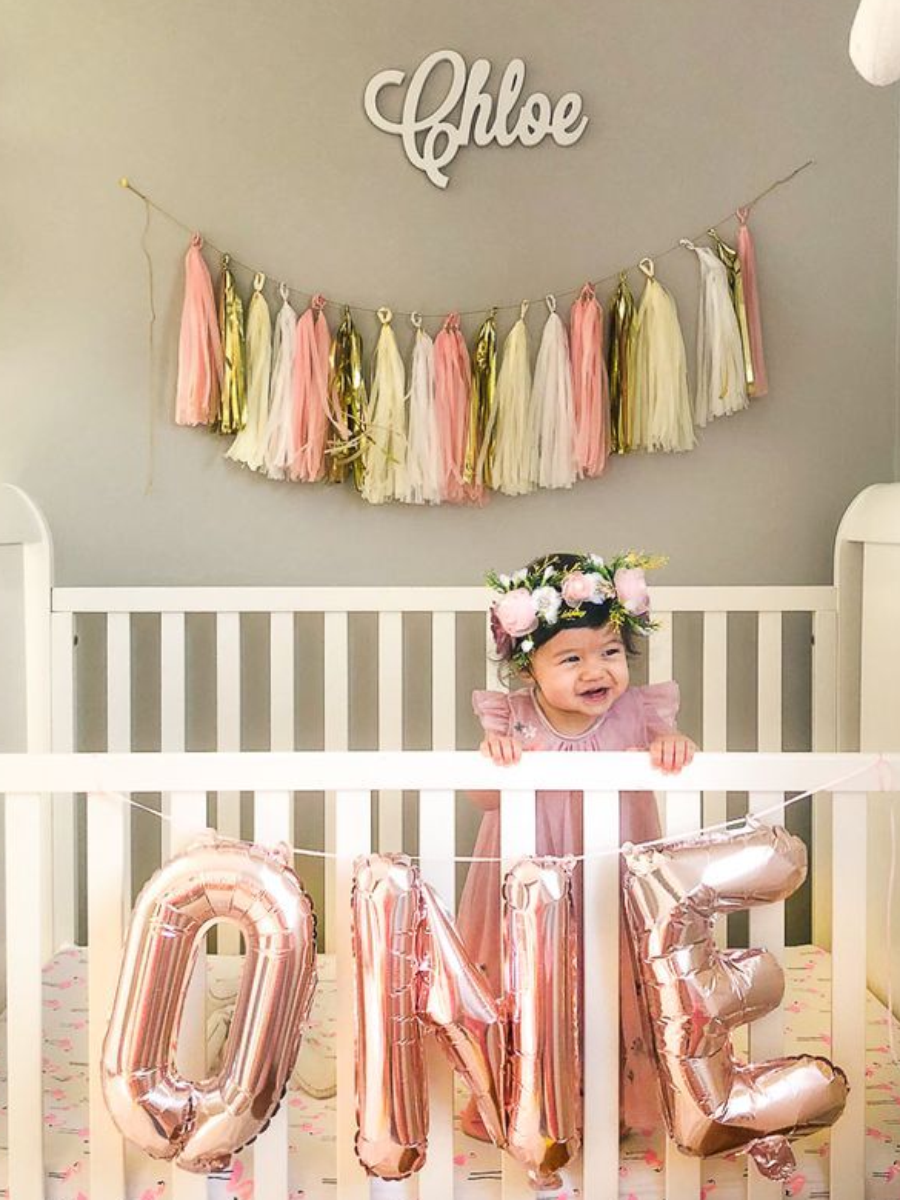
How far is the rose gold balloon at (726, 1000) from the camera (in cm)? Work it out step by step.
Opposite edges: (704, 830), (769, 1179)
True size ≈ 33.2 cm
Size in the image = √((769 - 704)² + (1179 - 830)²) = 355 px
Focal length ≈ 1480 px
Distance = focal length × true size / size in the image = 1480 × 33.2 / 355 = 138.4 cm
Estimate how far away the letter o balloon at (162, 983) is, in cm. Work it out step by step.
Opposite edges: (256, 844), (177, 1165)
True size ≈ 30.4 cm
Size in the image = √((256 - 177)² + (1165 - 844)²) = 331 px
Distance = focal length × true size / size in the image = 1480 × 30.4 / 331 = 135.9 cm
